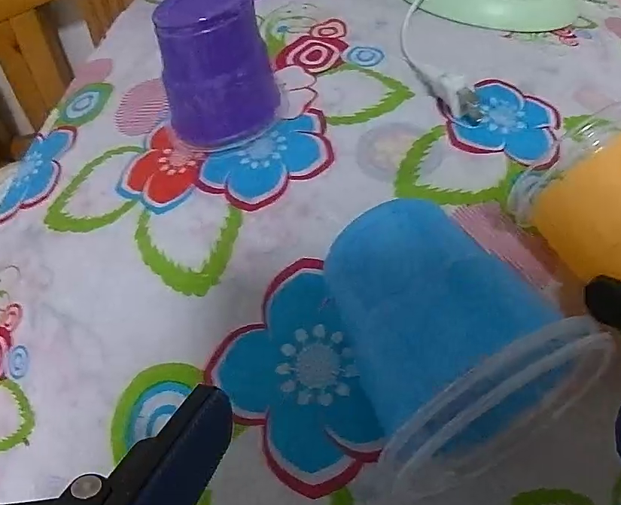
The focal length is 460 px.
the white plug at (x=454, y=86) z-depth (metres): 0.240
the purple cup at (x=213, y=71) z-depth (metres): 0.217
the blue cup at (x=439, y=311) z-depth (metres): 0.115
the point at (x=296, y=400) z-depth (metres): 0.170
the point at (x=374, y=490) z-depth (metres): 0.147
